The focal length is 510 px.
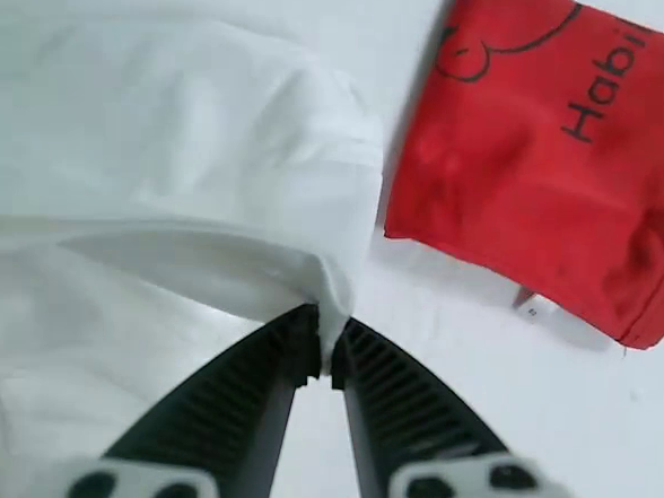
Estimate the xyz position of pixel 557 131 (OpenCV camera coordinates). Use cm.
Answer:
(10.6, -5.5, 23.7)

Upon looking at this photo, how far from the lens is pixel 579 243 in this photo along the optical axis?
0.775 feet

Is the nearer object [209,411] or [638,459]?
[209,411]

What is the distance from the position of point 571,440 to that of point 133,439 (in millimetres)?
253

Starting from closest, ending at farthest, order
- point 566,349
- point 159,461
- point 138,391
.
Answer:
1. point 159,461
2. point 138,391
3. point 566,349

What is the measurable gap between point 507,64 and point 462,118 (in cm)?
3.3

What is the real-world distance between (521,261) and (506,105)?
73 millimetres

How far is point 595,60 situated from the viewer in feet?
0.780

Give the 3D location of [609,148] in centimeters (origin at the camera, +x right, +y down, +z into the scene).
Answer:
(13.2, -4.8, 23.9)

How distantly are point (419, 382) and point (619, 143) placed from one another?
19.5cm

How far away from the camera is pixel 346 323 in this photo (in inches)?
5.33

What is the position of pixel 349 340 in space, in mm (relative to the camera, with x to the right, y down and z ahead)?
(4, 23, 125)

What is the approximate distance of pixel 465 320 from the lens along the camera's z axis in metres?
0.260

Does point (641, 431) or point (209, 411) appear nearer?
point (209, 411)

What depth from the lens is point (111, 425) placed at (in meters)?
0.230

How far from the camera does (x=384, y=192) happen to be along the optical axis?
25.2 cm

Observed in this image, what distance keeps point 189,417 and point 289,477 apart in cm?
18.2

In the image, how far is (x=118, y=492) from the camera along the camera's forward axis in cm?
7.2

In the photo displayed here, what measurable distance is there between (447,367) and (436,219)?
83mm

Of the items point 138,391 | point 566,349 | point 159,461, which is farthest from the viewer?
point 566,349

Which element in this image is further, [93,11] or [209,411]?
[93,11]

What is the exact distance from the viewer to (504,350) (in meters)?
0.263

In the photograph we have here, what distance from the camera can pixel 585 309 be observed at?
0.242 metres
